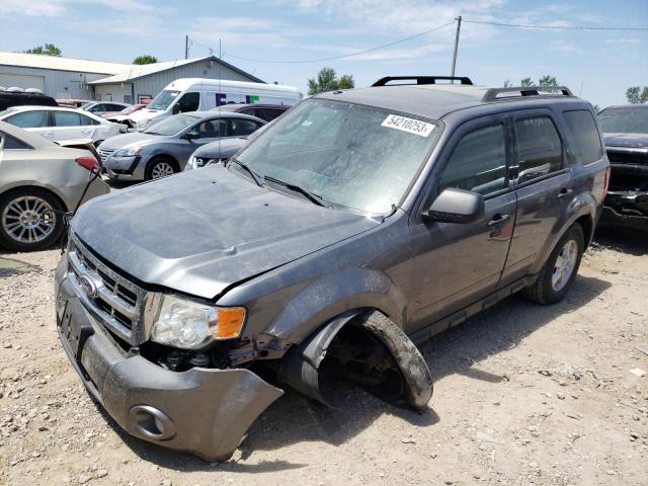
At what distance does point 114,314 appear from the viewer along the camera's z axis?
2516 millimetres

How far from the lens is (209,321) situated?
7.26ft

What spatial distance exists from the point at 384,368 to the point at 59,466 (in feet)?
5.61

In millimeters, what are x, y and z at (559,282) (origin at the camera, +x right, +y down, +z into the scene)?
(2242, 381, 4906)

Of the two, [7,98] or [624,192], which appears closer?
[624,192]

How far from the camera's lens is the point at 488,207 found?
3527mm

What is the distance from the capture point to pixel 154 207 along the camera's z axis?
2.99 meters

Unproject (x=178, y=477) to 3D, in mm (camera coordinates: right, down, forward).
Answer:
(-671, 1083, 2381)

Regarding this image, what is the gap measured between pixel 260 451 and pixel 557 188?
3.15 meters

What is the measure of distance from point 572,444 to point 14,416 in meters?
3.09

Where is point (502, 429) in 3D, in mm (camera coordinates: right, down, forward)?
(1044, 1091, 3010)

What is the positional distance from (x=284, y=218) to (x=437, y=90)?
1903 mm

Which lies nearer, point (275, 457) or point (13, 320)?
point (275, 457)

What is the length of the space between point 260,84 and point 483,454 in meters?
17.5

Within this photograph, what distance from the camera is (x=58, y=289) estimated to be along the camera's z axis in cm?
301

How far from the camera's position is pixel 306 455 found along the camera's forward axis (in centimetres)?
261

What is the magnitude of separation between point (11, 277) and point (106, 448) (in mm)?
2884

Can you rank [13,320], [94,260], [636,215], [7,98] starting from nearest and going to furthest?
[94,260] → [13,320] → [636,215] → [7,98]

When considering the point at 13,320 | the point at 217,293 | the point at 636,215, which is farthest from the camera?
the point at 636,215

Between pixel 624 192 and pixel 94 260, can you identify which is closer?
pixel 94 260

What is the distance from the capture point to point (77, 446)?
102 inches

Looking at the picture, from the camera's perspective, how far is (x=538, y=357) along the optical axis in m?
3.91

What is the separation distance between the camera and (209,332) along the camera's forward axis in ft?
7.27
